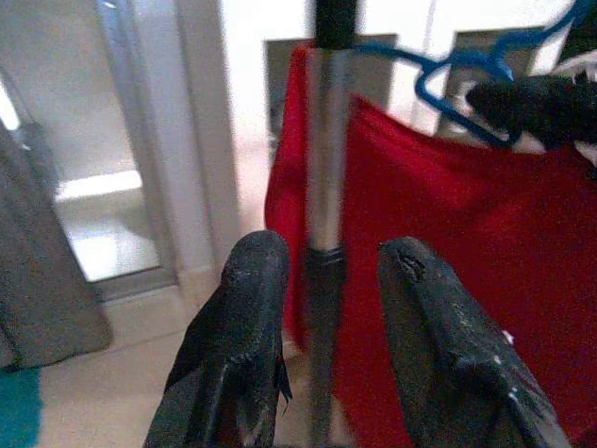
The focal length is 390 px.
The distance between the lens and the surface at (257, 158) is 60.7 centimeters.
Checking the surface at (166, 240) against the surface at (56, 268), the one with less depth is the surface at (56, 268).
Of the surface at (57, 109) and the surface at (455, 396), the camera is closer to the surface at (455, 396).
Between the surface at (323, 221) and the surface at (18, 98), the lens is nearest to the surface at (323, 221).
Measured in 3D, the distance from the surface at (455, 396) to the surface at (56, 268) is 89.7 centimeters.
